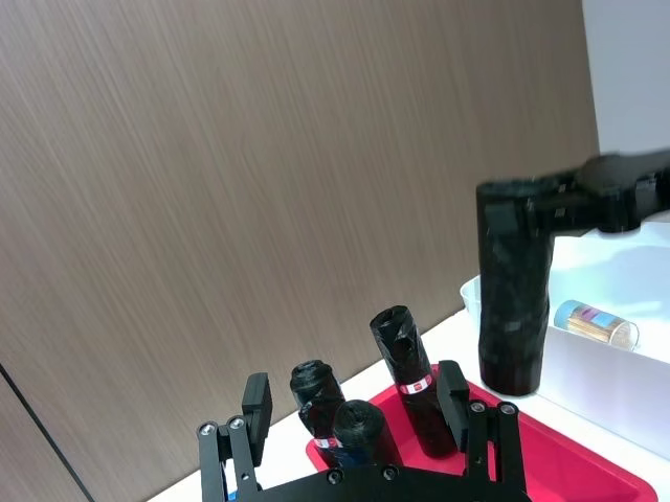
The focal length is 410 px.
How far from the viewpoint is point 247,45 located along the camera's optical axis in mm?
500

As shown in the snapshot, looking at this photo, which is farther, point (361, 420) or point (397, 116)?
point (397, 116)

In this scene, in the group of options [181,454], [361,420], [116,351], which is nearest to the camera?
[361,420]

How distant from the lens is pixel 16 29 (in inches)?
15.89

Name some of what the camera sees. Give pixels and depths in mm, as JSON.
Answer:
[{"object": "swab jar", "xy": [596, 324], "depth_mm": 490}]

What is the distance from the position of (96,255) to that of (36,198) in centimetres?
8.2

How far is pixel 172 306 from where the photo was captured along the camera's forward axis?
1.630ft

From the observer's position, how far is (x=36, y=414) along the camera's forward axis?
44.6 centimetres

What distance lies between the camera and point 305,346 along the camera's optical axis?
0.582 m

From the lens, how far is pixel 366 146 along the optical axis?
23.13 inches

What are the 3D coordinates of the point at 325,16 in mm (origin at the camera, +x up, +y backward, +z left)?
(301, -537, 16)

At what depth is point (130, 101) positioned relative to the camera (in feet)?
1.488

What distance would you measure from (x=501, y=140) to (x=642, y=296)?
1.065 ft

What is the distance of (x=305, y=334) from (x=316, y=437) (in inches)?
8.72

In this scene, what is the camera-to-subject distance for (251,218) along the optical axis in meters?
0.527

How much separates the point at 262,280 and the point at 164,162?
0.615ft

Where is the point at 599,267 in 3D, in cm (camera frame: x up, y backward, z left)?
(-2.9, -54.1, -34.7)

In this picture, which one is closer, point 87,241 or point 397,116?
point 87,241
